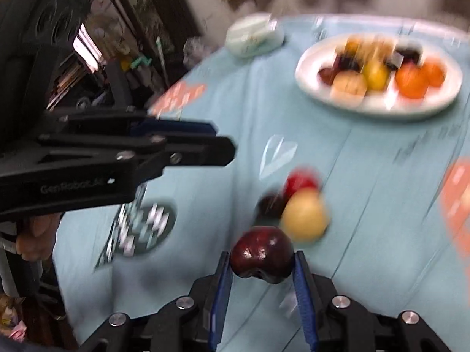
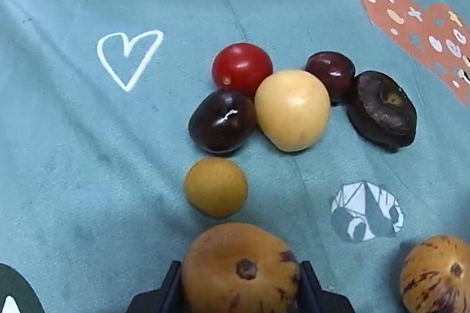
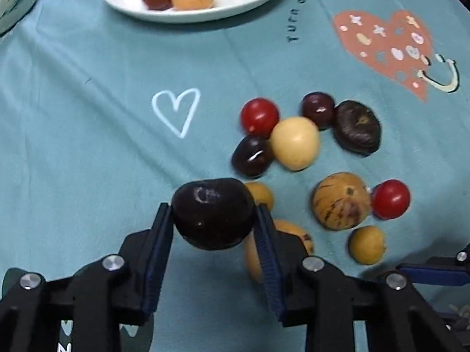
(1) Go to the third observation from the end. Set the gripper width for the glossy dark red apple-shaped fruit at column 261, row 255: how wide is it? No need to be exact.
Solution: 3 cm, roughly.
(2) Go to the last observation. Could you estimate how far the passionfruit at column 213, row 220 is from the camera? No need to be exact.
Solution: 11 cm, roughly.
